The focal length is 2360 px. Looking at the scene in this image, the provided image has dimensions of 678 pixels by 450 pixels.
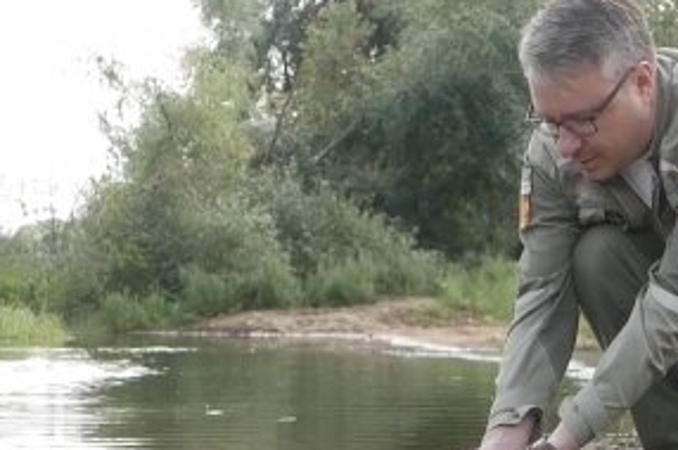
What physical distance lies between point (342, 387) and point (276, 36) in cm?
3159

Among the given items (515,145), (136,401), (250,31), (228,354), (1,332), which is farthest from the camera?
(250,31)

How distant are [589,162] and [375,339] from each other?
18.3 m

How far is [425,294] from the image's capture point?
2928cm

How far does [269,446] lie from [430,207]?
1015 inches

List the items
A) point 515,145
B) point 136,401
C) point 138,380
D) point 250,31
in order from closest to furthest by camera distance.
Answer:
point 136,401 → point 138,380 → point 515,145 → point 250,31

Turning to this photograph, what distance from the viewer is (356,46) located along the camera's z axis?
38.8 meters

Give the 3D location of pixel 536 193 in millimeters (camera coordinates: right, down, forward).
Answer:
(465, -75, 5532)

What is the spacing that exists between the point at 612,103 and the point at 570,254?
70 cm

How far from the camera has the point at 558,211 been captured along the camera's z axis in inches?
218

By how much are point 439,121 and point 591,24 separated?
96.4 ft

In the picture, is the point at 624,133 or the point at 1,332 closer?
the point at 624,133

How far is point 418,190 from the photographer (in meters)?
35.0

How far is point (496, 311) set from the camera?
27104 millimetres

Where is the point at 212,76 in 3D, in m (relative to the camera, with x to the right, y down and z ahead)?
(-1.72, -2.02, 32.25)

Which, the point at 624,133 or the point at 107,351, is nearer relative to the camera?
the point at 624,133

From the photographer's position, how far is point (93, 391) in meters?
13.2

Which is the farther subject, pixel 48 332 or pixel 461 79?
pixel 461 79

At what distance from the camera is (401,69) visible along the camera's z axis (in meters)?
35.2

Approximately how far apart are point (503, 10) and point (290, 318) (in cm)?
926

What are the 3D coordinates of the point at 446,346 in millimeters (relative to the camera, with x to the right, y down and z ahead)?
(950, 1077, 20787)

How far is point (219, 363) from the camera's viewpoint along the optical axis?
17440mm

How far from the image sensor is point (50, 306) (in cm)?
3026
